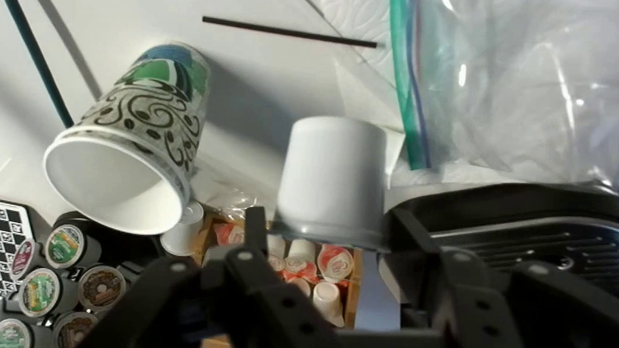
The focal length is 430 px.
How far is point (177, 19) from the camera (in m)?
0.306
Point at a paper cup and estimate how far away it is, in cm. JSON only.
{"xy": [149, 111], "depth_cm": 26.0}
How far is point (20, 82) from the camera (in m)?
0.392
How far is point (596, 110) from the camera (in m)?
0.279
